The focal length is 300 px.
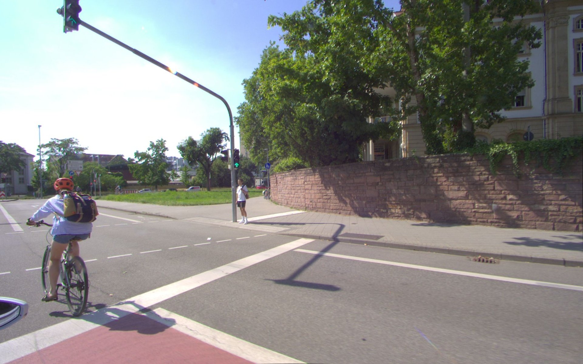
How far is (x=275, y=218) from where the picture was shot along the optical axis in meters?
14.1

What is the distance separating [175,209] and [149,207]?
4.08 meters

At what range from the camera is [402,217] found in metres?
11.7

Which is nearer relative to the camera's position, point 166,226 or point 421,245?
point 421,245

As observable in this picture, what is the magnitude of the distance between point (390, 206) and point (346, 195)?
2.48 metres

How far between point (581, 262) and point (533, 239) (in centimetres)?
197

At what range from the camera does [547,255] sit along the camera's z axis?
20.4ft

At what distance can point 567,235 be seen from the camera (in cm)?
795

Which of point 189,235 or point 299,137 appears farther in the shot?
point 299,137

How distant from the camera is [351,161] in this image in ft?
47.4

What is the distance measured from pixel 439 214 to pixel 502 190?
2035 mm

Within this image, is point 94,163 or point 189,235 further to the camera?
point 94,163

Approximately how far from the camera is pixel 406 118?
11309 mm

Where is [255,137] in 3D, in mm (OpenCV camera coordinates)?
(-4504, -5991, 36866)

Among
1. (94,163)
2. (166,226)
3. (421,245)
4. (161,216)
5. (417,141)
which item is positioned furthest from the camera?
(94,163)

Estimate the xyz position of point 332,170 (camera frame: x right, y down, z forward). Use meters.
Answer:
(2.03, -0.83, 14.72)

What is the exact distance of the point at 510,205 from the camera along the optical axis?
9206mm

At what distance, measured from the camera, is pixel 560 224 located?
27.8 feet

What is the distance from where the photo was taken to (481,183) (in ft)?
31.9

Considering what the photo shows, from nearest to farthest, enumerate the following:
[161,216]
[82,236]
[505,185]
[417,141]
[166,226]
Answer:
[82,236] < [505,185] < [166,226] < [161,216] < [417,141]

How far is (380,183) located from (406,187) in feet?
3.93

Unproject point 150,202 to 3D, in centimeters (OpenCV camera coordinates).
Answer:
(-1234, 126, 2605)

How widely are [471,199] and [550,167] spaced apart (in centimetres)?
221
